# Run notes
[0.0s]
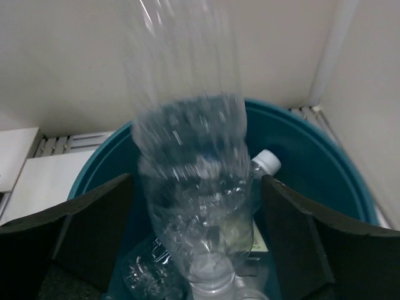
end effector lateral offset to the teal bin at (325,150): 11.7 cm to the right
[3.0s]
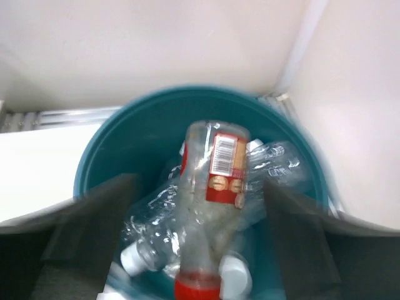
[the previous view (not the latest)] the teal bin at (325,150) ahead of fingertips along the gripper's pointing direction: 6.5 cm
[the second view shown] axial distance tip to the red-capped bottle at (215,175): 2.7 cm
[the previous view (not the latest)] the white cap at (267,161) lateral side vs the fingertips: right
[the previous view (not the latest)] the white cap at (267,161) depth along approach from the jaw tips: 8.7 cm
